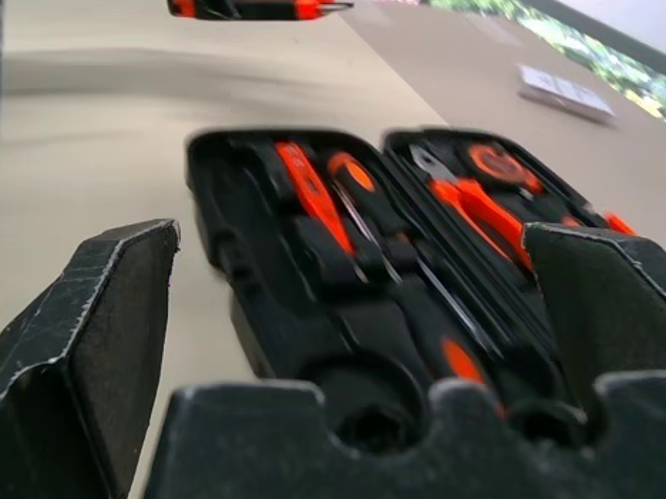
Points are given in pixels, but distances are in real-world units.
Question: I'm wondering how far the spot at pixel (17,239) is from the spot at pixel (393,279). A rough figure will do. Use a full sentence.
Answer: The vector from the spot at pixel (393,279) to the spot at pixel (17,239) has a length of 0.20 meters.

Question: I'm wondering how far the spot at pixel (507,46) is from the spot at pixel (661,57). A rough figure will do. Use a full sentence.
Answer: The vector from the spot at pixel (661,57) to the spot at pixel (507,46) has a length of 0.25 meters.

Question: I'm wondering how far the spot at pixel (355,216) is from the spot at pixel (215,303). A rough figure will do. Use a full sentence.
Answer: The vector from the spot at pixel (215,303) to the spot at pixel (355,216) has a length of 0.11 meters.

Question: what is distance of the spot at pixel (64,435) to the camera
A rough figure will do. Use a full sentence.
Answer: The spot at pixel (64,435) lies at roughly 0.06 meters from the camera.

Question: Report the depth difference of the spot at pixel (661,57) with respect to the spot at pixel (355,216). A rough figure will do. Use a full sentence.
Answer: The front-to-back separation from the spot at pixel (355,216) back to the spot at pixel (661,57) is 0.51 meters.

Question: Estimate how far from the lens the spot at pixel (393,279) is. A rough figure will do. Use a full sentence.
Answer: From the look of it, the spot at pixel (393,279) is 0.31 meters from the camera.

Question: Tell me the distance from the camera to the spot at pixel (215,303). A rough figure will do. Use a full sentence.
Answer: The z-distance from the camera to the spot at pixel (215,303) is 0.29 meters.

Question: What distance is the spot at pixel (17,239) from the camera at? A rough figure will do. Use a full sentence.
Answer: The distance from the camera to the spot at pixel (17,239) comes out to 0.28 meters.

